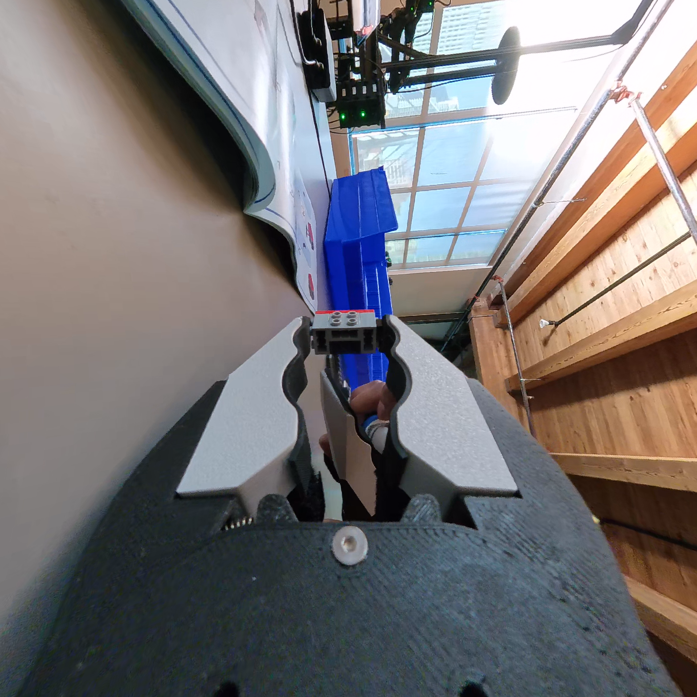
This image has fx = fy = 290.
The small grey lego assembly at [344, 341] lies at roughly 15 cm from the camera.
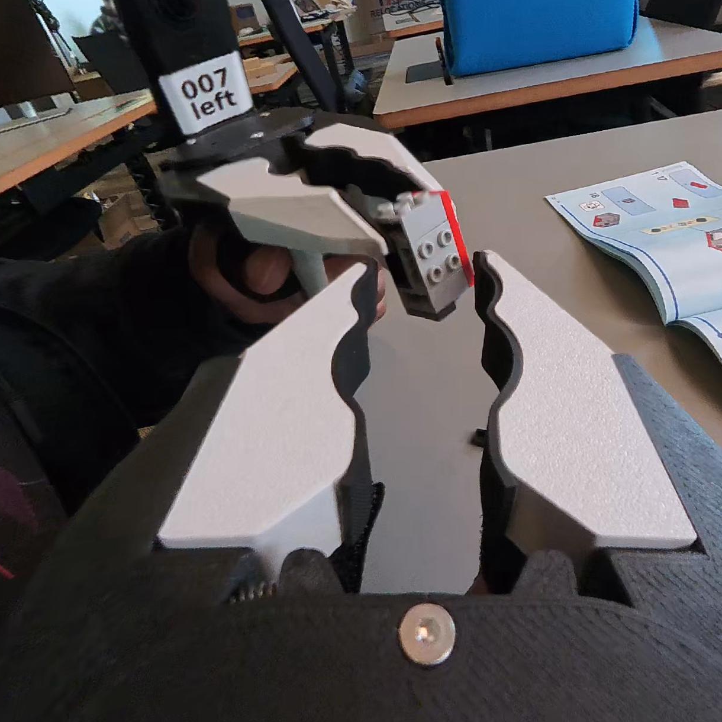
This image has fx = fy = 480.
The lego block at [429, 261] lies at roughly 14 cm from the camera.
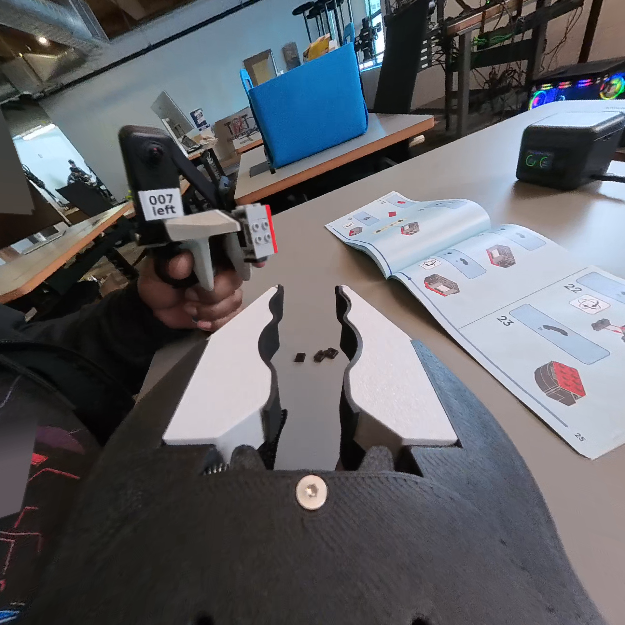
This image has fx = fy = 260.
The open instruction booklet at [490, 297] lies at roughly 21 cm from the camera.
